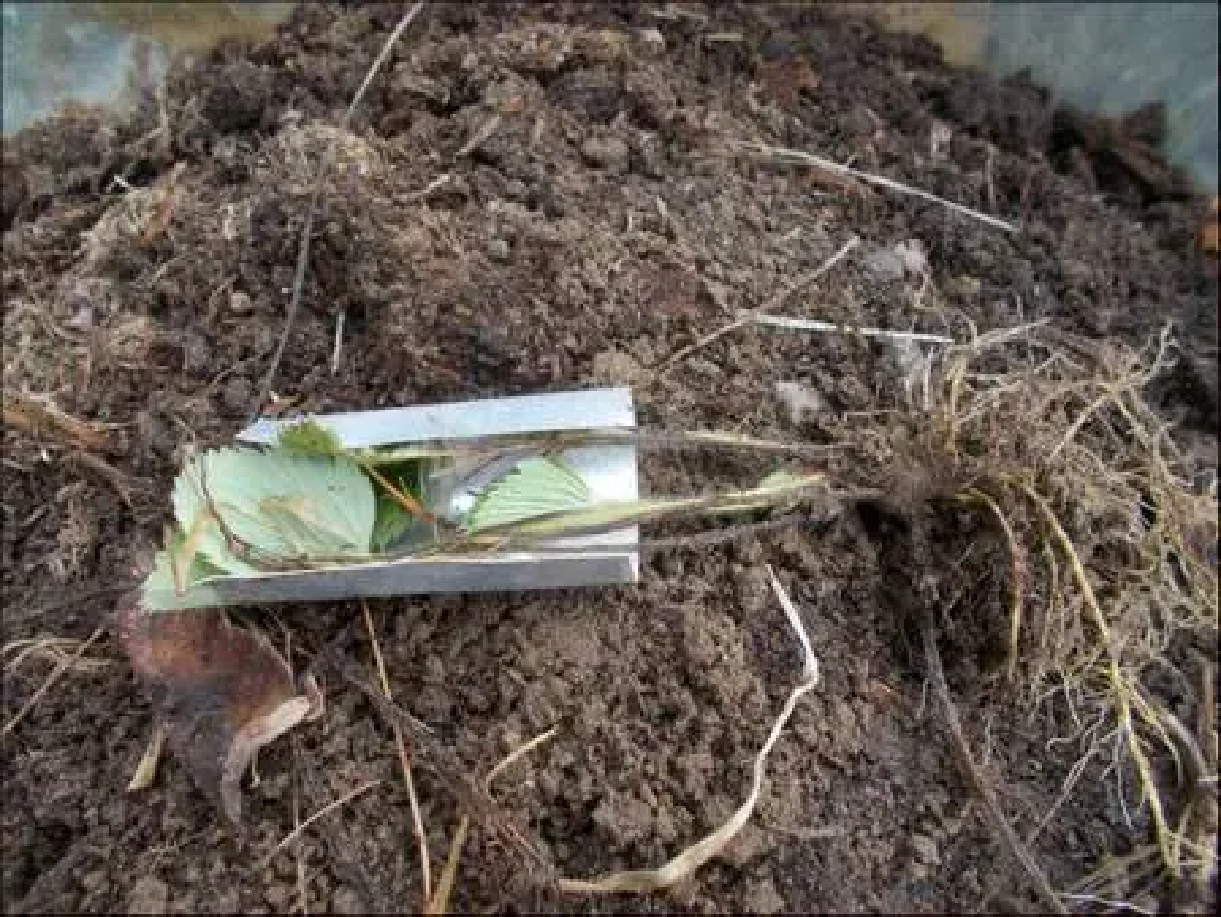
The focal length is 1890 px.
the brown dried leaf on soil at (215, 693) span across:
36 millimetres.
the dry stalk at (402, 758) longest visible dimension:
84 millimetres.
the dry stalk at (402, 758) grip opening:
3 millimetres.
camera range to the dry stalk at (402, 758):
512 millimetres.
